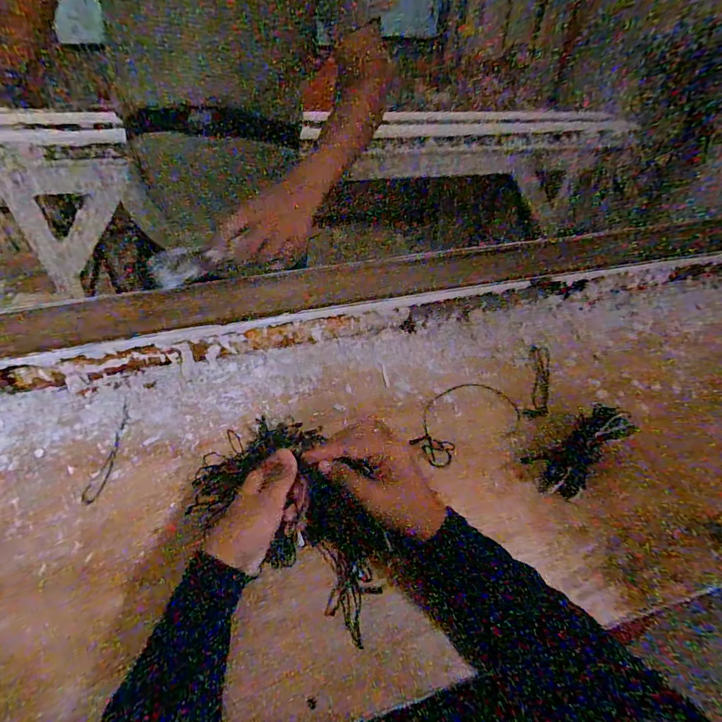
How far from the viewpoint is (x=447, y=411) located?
22.48 inches

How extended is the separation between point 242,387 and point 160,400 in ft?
0.353

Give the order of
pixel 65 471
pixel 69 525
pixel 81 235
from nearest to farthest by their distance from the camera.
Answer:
pixel 69 525 → pixel 65 471 → pixel 81 235

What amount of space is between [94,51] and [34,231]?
32.98 inches

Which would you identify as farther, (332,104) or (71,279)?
(71,279)

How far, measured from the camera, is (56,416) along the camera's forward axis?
52.2 centimetres

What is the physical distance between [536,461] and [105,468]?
20.44 inches

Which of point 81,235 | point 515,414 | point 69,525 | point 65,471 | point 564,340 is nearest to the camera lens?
point 69,525

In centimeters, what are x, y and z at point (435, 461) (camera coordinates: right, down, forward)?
(9.3, 12.5, 51.0)

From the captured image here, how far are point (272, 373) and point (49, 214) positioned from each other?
1.132 m

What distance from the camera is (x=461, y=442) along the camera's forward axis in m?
0.527

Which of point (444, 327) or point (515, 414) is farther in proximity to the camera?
point (444, 327)

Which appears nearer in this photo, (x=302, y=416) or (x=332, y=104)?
(x=302, y=416)

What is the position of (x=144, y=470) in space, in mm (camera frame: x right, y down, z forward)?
(-254, 129, 476)

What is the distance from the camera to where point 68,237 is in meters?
1.290

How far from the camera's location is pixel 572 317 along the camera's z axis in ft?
2.428

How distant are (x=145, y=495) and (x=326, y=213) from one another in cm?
45.5

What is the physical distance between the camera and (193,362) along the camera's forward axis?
1.958ft

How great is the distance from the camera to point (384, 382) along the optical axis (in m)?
0.607

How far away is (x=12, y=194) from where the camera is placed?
118.1 cm

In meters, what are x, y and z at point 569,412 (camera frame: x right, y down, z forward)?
(0.286, 0.071, 0.565)

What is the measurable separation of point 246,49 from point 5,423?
0.610 m

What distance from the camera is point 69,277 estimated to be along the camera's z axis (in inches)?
53.17
